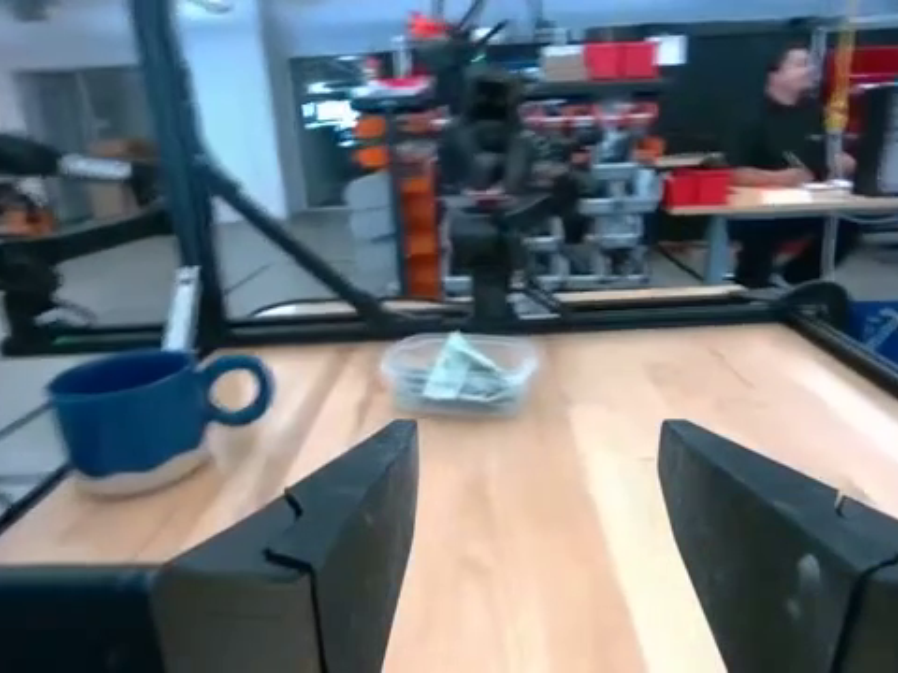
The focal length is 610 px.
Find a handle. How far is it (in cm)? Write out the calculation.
Pixel: (232, 363)
Edges: (233, 356), (246, 423)
Span in pixels = sqrt((246 - 233)**2 + (423 - 356)**2) = 68 px
Real span ~ 6.0 cm
Depth = focal length * real span / span in pixels = 610 * 6.0 / 68 = 53.8 cm
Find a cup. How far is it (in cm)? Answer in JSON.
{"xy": [131, 402], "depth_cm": 43.7}
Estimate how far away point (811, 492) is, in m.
0.075
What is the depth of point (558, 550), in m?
0.381
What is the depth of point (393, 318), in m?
0.755
